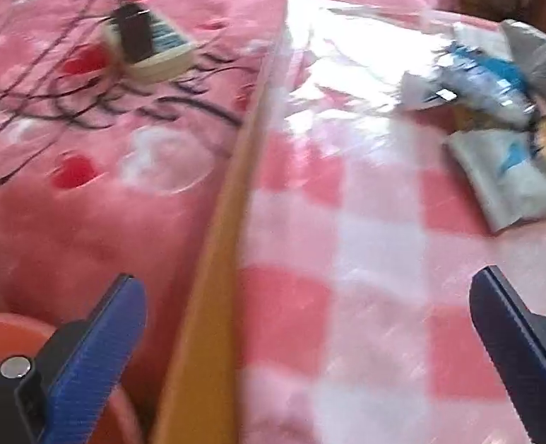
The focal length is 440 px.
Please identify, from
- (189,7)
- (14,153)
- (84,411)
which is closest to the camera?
(84,411)

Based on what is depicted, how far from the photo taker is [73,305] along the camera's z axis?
0.347 metres

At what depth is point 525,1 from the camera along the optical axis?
6.250ft

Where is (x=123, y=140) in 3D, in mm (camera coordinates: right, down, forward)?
(-157, -81, 430)

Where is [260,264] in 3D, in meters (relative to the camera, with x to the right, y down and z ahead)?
(-0.006, 0.022, 0.226)

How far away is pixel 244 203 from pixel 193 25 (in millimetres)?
488

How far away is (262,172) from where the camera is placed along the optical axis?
0.271 m

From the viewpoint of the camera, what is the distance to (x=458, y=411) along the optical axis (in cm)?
18.6

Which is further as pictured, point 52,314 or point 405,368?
point 52,314

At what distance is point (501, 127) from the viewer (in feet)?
1.001

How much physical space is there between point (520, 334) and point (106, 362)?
91 millimetres

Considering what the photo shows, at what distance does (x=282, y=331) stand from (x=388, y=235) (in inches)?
3.78

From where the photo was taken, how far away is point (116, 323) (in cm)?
9.8

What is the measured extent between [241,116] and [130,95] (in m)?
0.147

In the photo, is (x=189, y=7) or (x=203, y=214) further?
(x=189, y=7)

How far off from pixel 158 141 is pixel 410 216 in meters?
0.282

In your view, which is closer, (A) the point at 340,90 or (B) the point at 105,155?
(A) the point at 340,90

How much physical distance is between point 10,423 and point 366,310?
0.188m

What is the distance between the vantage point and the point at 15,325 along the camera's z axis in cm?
26.1

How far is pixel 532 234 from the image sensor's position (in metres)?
0.264

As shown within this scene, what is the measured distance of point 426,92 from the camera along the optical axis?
321 mm

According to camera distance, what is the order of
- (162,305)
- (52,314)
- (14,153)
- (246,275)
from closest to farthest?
(246,275) → (162,305) → (52,314) → (14,153)

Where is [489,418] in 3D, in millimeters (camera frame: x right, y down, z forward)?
(104, 103, 182)
